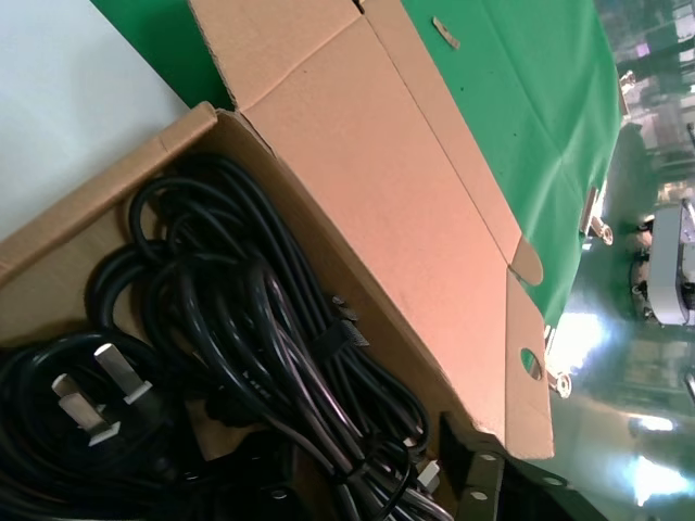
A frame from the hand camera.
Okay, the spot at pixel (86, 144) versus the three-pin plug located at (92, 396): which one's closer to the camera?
The three-pin plug located at (92, 396).
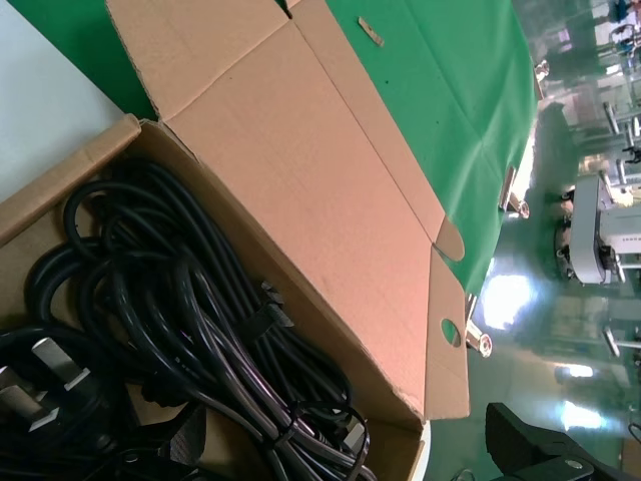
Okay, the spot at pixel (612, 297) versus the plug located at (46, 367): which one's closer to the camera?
The plug located at (46, 367).
